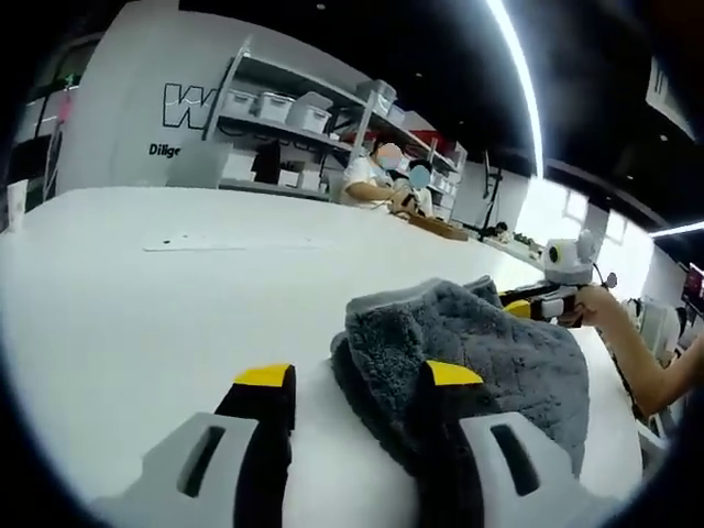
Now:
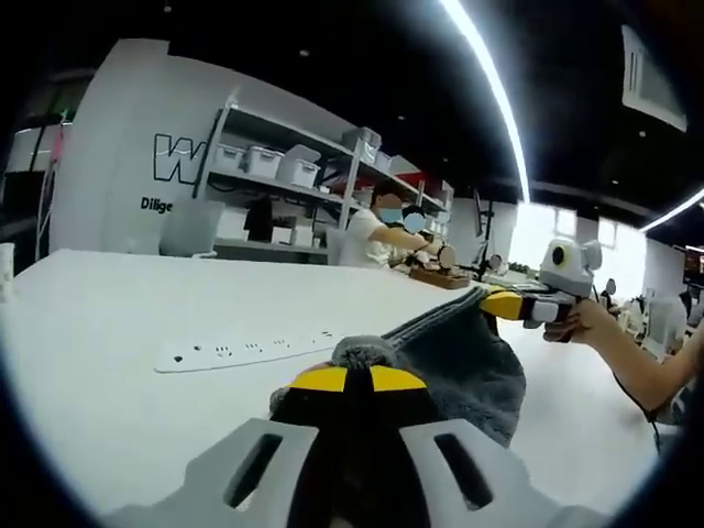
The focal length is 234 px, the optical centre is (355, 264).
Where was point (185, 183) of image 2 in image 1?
[194, 128]
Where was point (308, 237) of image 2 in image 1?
[315, 181]
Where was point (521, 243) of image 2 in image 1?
[529, 216]
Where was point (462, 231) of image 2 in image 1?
[471, 193]
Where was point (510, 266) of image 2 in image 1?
[515, 236]
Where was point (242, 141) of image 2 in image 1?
[254, 87]
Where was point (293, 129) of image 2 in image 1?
[307, 77]
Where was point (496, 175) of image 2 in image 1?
[512, 146]
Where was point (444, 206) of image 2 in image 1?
[456, 167]
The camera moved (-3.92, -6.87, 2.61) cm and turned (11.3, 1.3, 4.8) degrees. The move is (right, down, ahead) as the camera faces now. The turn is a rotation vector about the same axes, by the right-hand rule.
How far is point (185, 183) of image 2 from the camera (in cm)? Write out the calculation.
Match in image 1: (194, 128)
Lens distortion: too large to triangulate
Depth by eye ~ 174.9 cm
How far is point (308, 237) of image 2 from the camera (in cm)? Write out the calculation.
Match in image 1: (315, 181)
Lens distortion: small
With the camera's turn undone = (315, 181) rotated by (-11.3, -1.3, -4.8) degrees = (307, 233)
Shift in y = 233 - 237 = -4 px, too small to triangulate
Depth by eye ~ 253.6 cm
